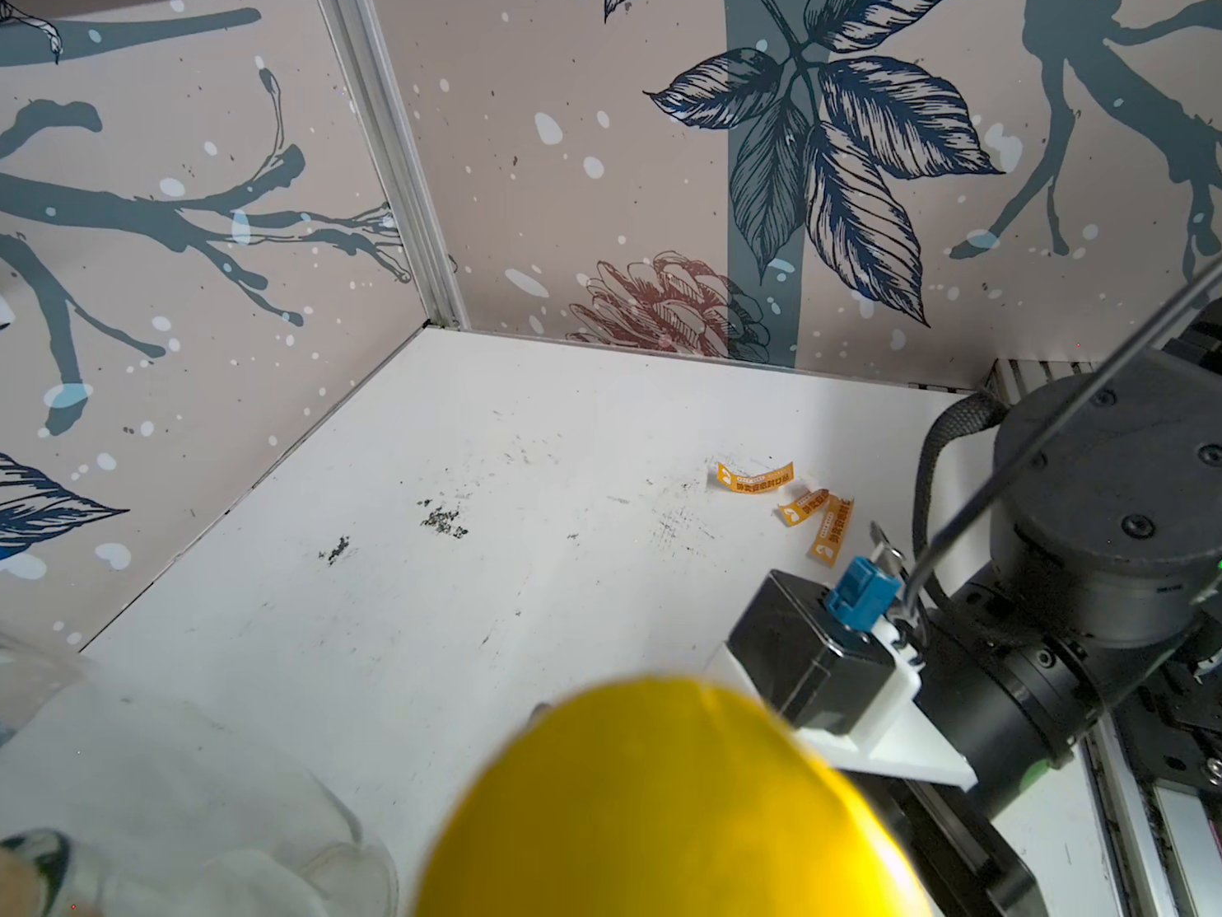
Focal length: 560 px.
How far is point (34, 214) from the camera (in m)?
0.413
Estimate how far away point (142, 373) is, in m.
0.493
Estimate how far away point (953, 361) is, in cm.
64.4
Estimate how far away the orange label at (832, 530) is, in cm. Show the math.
Actual size ≈ 5.5 cm
Endpoints: (822, 559), (843, 500)
Apparent size = √((843 − 822)² + (559 − 500)²) = 63 px
Depth = focal length × actual size ÷ apparent size = 560 × 5.5 ÷ 63 = 48.9 cm
